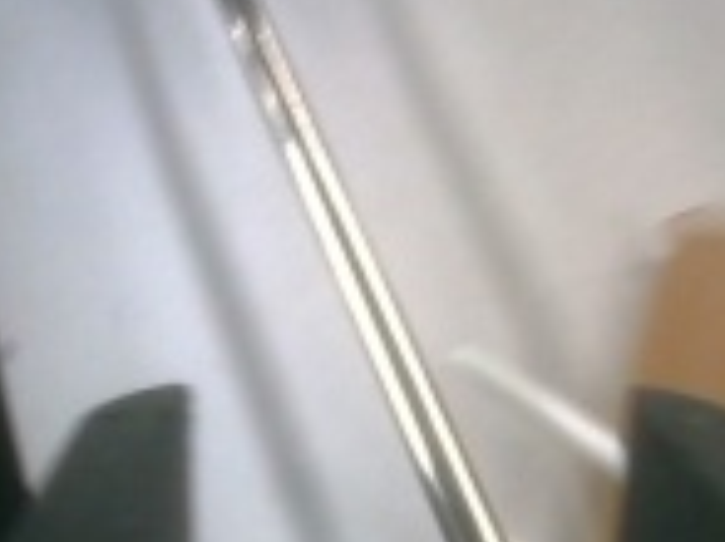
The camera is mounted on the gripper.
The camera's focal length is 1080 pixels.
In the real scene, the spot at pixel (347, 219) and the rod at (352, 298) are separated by 1.5 cm, point to point.
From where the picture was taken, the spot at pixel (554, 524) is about 16.8 cm away.
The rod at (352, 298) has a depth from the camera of 18.4 cm.
